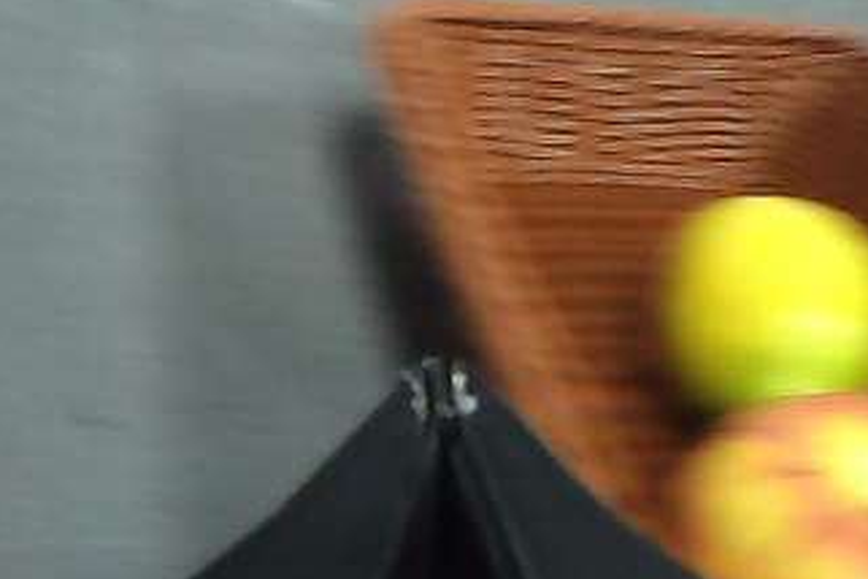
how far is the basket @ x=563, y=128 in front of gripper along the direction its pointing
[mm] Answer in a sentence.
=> That'd be 291 millimeters.
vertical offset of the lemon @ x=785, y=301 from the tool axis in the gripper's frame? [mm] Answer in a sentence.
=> Shift 64 millimeters down.
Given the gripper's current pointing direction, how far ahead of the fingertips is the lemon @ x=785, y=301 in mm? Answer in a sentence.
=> It's 156 millimeters.
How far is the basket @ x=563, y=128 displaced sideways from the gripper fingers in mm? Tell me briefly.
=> Something like 41 millimeters right.
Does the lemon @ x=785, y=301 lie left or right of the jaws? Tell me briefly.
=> Hmm, right.
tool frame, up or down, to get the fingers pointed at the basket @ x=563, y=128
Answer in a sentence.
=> Shift down.
